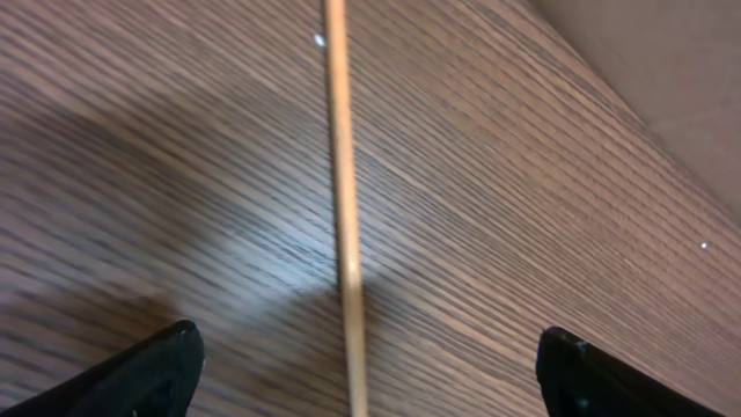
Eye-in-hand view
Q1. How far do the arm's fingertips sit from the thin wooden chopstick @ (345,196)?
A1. 61 millimetres.

